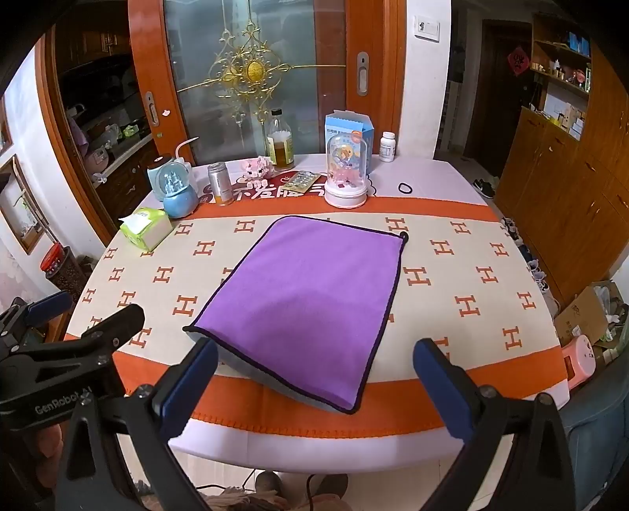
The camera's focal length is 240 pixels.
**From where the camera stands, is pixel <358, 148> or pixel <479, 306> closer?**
pixel <479, 306>

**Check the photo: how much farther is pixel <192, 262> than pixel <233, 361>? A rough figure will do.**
around 15 cm

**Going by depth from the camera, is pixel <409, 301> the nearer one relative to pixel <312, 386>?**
no

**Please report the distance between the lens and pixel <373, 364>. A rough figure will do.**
around 33 cm

